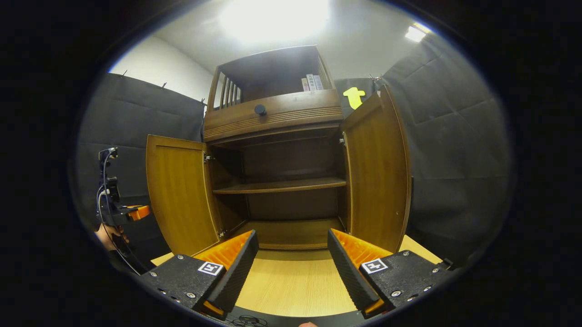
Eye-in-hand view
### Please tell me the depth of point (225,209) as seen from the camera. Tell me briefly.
About 70.5 centimeters.

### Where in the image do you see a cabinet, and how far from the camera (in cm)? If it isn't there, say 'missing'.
(277,113), 48.8 centimeters

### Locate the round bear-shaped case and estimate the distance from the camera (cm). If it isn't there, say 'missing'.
missing

